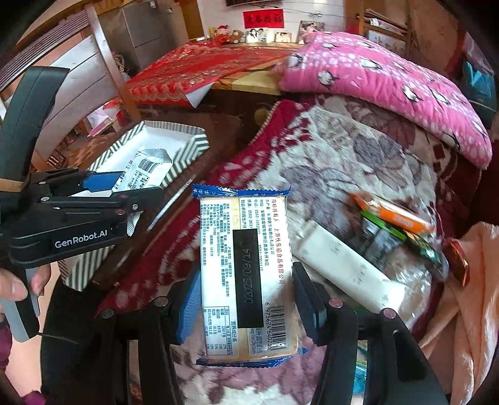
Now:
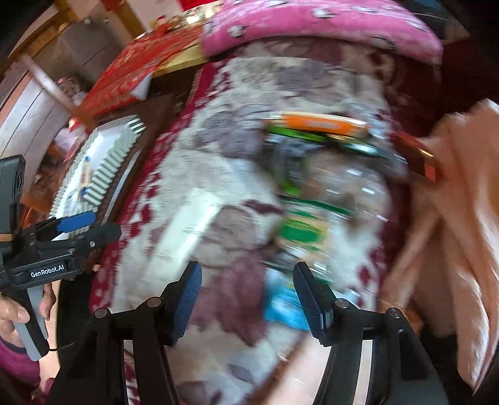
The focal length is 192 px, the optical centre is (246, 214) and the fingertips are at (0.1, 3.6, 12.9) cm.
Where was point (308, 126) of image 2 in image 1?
[394, 221]
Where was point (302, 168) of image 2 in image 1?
[386, 263]
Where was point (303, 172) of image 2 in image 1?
[385, 267]
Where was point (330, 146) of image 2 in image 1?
[406, 244]
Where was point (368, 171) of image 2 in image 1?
[426, 272]
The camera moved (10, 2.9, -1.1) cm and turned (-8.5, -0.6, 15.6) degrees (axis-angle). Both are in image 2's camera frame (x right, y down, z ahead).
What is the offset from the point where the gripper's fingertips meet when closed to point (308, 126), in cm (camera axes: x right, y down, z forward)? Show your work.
Same point in image 1: (394, 221)
Lens distortion: too large to triangulate
Estimated depth ≈ 18.0 cm
Right of the camera ≈ 6.6 cm
Down from the camera ≈ -9.4 cm
Offset = (right, down, depth) − fingertips = (6.6, -9.4, 18.0) − (0.1, 3.6, 12.9) = (6.5, -13.0, 5.1) cm
Between the fingers? no
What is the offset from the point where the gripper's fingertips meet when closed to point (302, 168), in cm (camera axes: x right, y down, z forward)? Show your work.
Same point in image 1: (386, 263)
Lens distortion: too large to triangulate
Estimated depth ≈ 16.8 cm
Right of the camera ≈ 5.1 cm
Down from the camera ≈ -4.3 cm
Offset = (right, down, depth) − fingertips = (5.1, -4.3, 16.8) − (0.1, 3.6, 12.9) = (5.0, -7.9, 3.9) cm
Between the fingers? no
